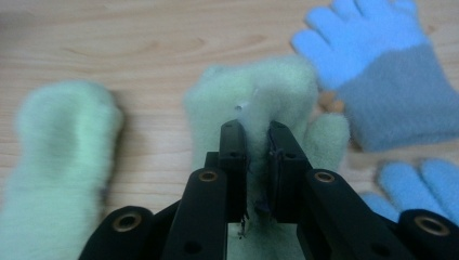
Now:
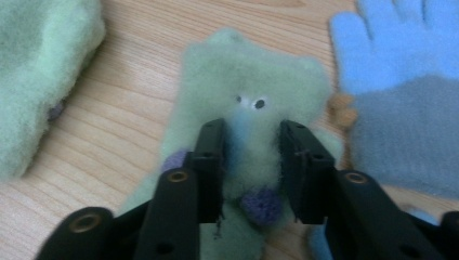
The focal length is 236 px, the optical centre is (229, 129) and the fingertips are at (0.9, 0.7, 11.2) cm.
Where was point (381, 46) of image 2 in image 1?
[339, 45]
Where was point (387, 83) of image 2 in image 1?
[355, 71]
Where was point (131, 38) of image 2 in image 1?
[142, 113]
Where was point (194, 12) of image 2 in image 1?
[183, 74]
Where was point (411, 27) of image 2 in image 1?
[355, 23]
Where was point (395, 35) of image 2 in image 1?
[345, 33]
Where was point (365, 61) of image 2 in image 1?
[331, 60]
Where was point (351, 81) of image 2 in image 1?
[328, 80]
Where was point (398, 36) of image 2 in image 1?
[348, 33]
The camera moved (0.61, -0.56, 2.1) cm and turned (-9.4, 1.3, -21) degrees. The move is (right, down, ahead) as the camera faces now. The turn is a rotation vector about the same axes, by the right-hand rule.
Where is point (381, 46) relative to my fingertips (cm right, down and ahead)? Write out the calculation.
Match in image 1: (339, 45)
Lens distortion: small
Corrected for the turn = (339, 45) rotated by (9.4, -1.3, 21) degrees = (370, 48)
Disparity in x = 370 - 381 = -11 px
Pixels from centre = 370 - 229 = 141 px
Depth = (focal length * move right - pixels from centre * move ahead) / disparity = (236 * 0.61 - 141 * 2.1) / (-11) = (143.96 - 296.1) / (-11) = -152.14 / (-11) = 13.8 cm
Right of the camera = (x - centre x) * depth / focal length = (381 - 229) * 13.8 / 236 = 8.9 cm
Down from the camera = (y - centre y) * depth / focal length = (46 - 129) * 13.8 / 236 = -4.9 cm
Offset = (right, down, depth) - fingertips = (8.9, -4.9, 13.8) - (0.9, 0.7, 11.2) = (8.0, -5.6, 2.6) cm
Is that point where the fingertips would close? no
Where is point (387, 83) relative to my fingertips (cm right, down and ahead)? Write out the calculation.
Match in image 1: (355, 71)
Lens distortion: small
Corrected for the turn = (355, 71) rotated by (9.4, -1.3, 21) degrees = (373, 81)
Disparity in x = 373 - 387 = -14 px
Pixels from centre = 373 - 229 = 144 px
Depth = (focal length * move right - pixels from centre * move ahead) / disparity = (236 * 0.61 - 144 * 2.1) / (-14) = (143.96 - 302.4) / (-14) = -158.44 / (-14) = 11.3 cm
Right of the camera = (x - centre x) * depth / focal length = (387 - 229) * 11.3 / 236 = 7.6 cm
Down from the camera = (y - centre y) * depth / focal length = (83 - 129) * 11.3 / 236 = -2.2 cm
Offset = (right, down, depth) - fingertips = (7.6, -2.2, 11.3) - (0.9, 0.7, 11.2) = (6.7, -2.9, 0.1) cm
Is that point where the fingertips would close? no
